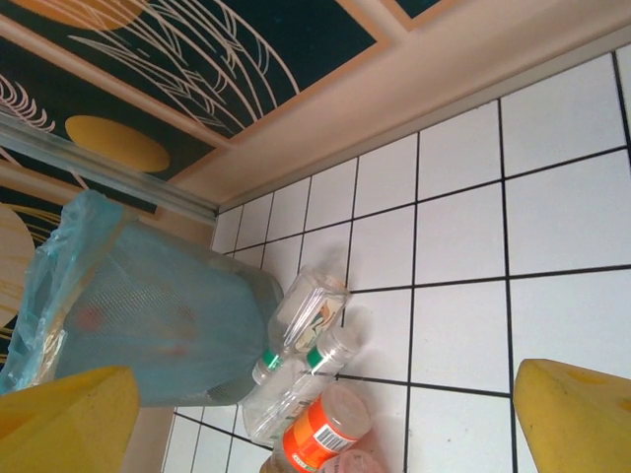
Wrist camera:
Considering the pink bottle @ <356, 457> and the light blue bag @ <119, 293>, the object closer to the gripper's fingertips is the pink bottle.
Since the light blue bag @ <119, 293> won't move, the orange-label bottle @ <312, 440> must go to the left in the image to meet it.
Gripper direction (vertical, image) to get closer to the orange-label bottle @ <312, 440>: down.
